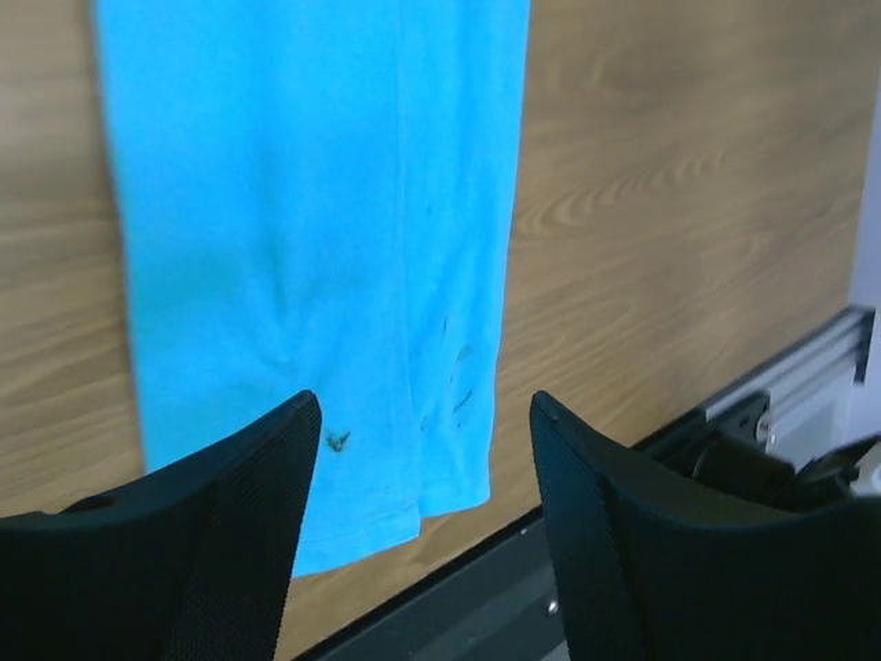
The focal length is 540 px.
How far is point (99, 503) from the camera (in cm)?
7.6
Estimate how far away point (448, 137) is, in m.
0.251
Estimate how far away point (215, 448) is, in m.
0.102
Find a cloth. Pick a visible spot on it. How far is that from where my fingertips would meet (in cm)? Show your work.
Where the fingertips would meet: pixel (421, 405), depth ≈ 14.9 cm
Cloth: pixel (313, 154), depth ≈ 21.9 cm
Ahead = object depth - fingertip depth = 21.9 - 14.9 = 7.0 cm
Right of the fingertips ≈ -4.7 cm
Down from the fingertips ≈ -9.3 cm
Straight-line distance = √(ahead² + right² + down²) = √(7.0² + (-4.7)² + (-9.3)²) = 12.6 cm
